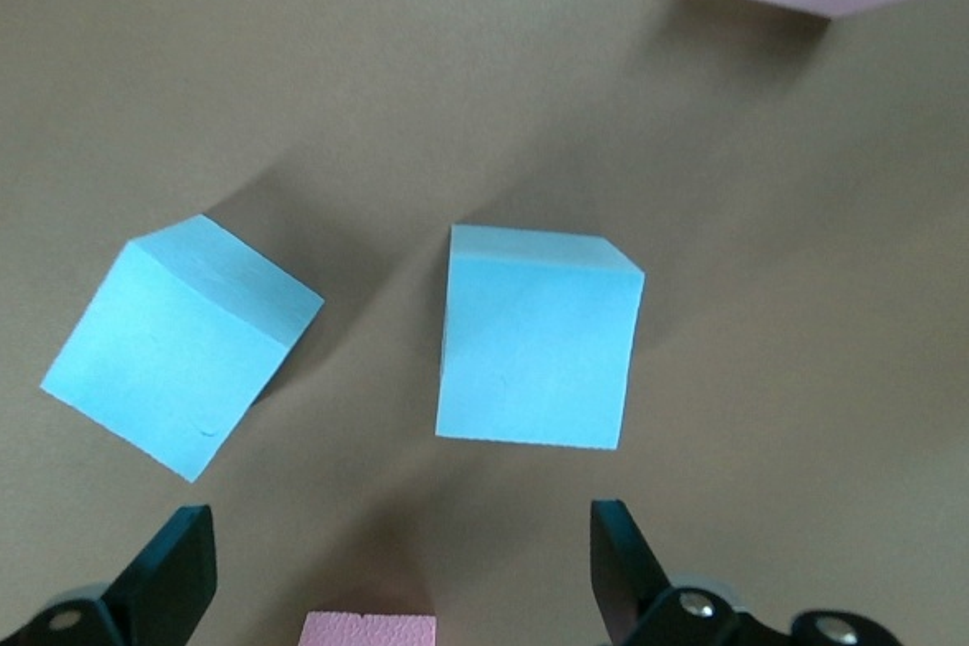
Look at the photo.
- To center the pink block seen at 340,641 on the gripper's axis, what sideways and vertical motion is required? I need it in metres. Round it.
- left 0.04 m, then down 0.11 m
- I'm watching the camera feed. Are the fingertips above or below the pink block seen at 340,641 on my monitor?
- above
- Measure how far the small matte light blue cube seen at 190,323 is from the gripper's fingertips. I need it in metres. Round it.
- 0.09 m
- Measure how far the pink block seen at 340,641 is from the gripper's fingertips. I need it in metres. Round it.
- 0.16 m
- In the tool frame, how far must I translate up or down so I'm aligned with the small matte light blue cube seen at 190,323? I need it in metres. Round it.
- up 0.04 m
